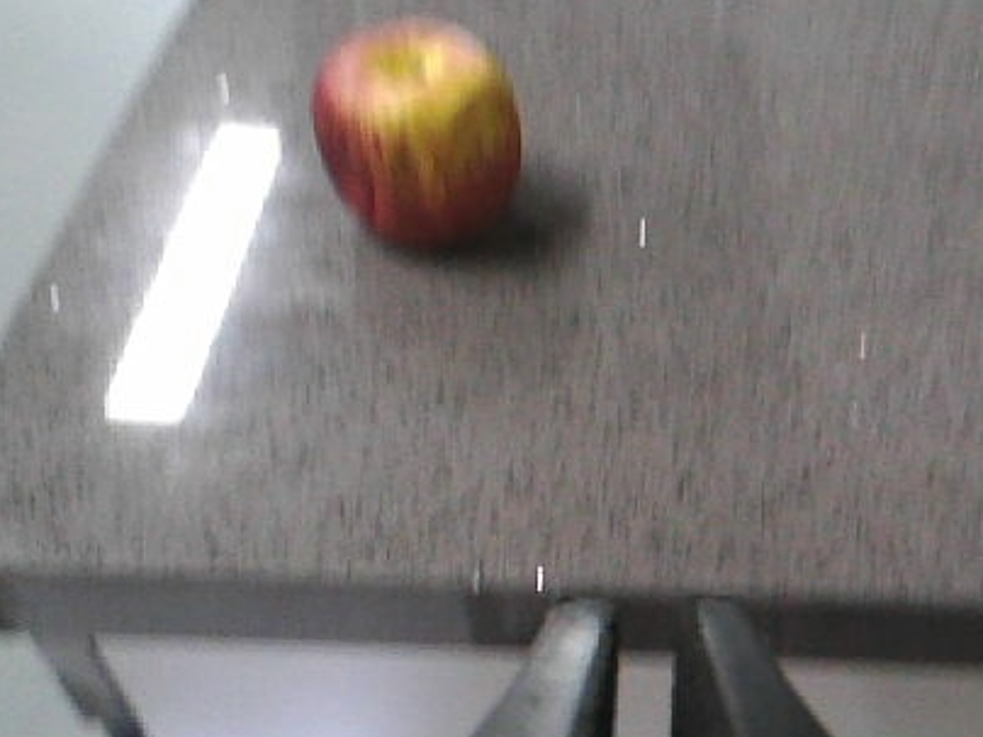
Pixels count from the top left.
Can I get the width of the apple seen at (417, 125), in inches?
Around 3 in.
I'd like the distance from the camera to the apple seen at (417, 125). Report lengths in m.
Around 0.41 m.
